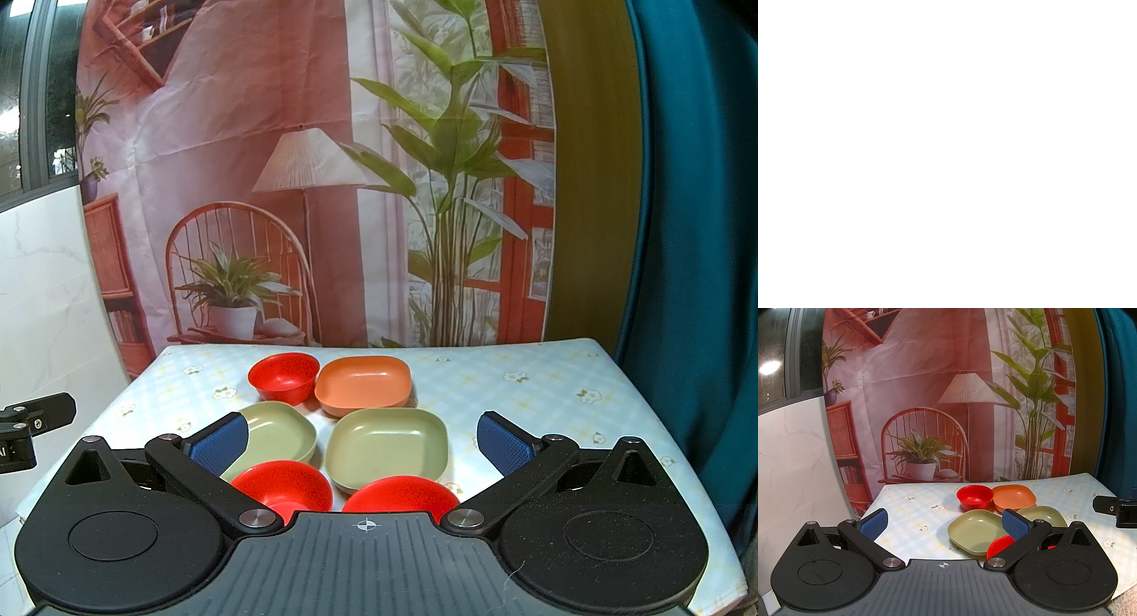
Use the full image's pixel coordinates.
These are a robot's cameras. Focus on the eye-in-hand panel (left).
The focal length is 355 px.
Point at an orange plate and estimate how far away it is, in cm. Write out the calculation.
Pixel: (364, 385)
Edge pixels: (314, 392), (411, 375)
Size in pixels = √((411 − 314)² + (392 − 375)²) = 98 px
True size ≈ 15.9 cm
Depth = focal length × true size ÷ size in pixels = 355 × 15.9 ÷ 98 = 57.6 cm
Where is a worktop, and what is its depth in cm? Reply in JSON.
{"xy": [522, 394], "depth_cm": 52.8}
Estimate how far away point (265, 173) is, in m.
0.676
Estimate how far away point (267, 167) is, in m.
0.671
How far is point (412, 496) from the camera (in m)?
0.340
